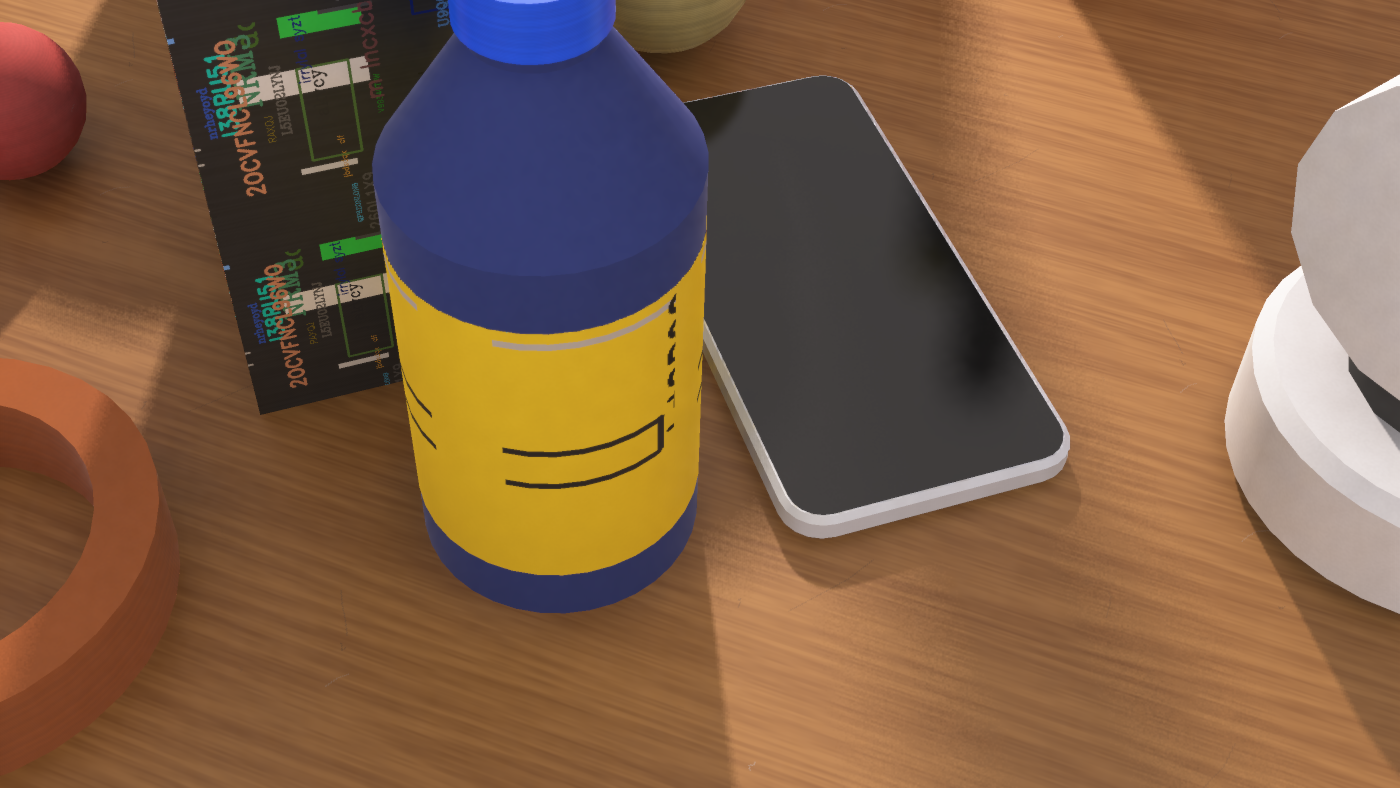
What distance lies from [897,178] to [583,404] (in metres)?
0.174

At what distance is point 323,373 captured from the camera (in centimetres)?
44.2

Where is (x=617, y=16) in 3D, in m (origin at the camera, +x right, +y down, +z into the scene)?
(-0.024, -0.109, 0.515)

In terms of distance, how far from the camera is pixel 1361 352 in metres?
0.385

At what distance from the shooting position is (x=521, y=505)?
37.9 centimetres

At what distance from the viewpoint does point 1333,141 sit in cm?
36.5

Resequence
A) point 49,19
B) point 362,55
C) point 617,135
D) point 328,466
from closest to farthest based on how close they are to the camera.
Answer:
point 617,135
point 362,55
point 328,466
point 49,19

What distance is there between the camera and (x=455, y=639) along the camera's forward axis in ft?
1.323

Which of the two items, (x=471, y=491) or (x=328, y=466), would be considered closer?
(x=471, y=491)

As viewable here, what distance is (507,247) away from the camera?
1.069 feet

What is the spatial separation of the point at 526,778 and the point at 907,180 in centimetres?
20.6

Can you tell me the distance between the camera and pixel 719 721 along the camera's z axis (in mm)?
391

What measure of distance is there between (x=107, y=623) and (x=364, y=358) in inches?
3.82

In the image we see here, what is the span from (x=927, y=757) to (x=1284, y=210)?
211 millimetres

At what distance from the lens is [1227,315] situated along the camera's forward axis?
0.476 metres

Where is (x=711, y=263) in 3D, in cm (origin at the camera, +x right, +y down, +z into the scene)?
(0.3, -3.5, 47.3)

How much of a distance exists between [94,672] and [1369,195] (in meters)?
0.284

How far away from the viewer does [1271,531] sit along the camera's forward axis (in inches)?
16.67

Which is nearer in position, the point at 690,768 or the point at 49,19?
the point at 690,768

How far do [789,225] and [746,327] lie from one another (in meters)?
0.040

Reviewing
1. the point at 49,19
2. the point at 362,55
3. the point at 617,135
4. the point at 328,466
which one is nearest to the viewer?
the point at 617,135

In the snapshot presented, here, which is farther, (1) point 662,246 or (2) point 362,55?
(2) point 362,55

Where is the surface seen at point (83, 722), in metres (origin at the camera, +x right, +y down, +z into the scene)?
(-0.133, 0.071, 0.384)
